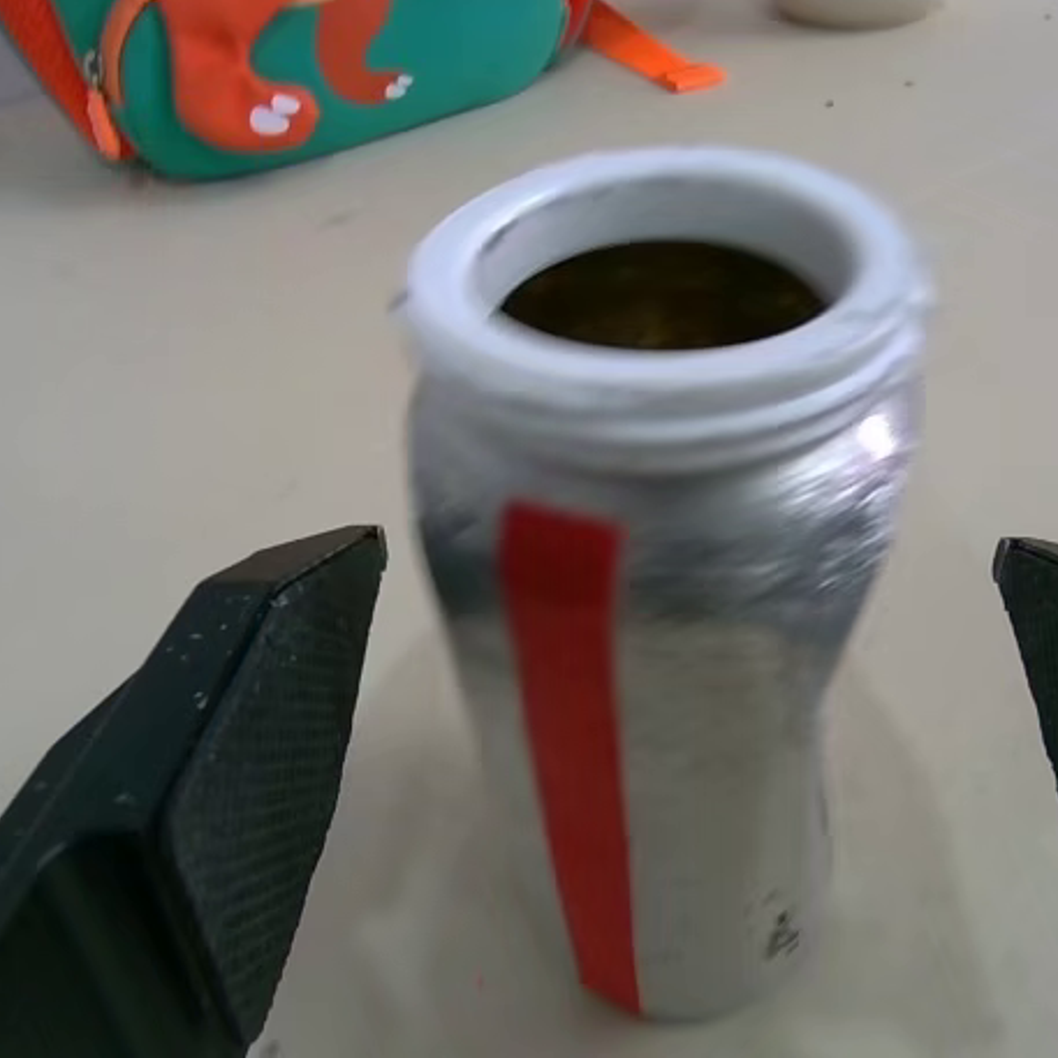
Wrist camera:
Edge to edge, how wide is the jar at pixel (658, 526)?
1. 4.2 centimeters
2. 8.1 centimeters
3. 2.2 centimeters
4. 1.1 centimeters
1
